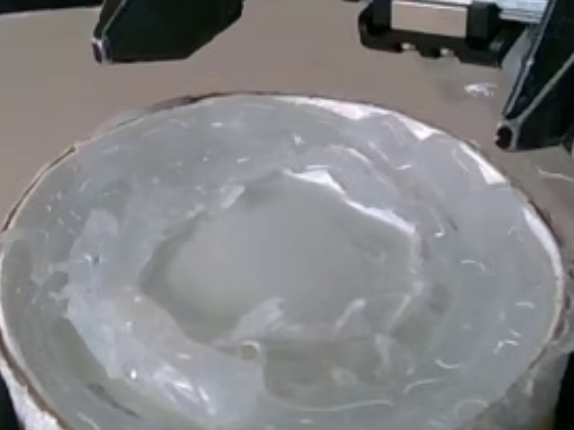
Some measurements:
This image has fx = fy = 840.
Q: Okay, the spot at pixel (395, 172) versus the spot at pixel (185, 7): which one's closer to the camera?
A: spot at pixel (395, 172)
Q: Of the spot at pixel (134, 9) and the spot at pixel (257, 202), is the latter farther from the camera? Answer yes or no.
A: No
Q: Next, the distance between the spot at pixel (395, 172) and the spot at pixel (335, 399). Report lengths in meters.
A: 0.031
Q: Depth reading at the spot at pixel (102, 202)? Report lengths in meters.
A: 0.083
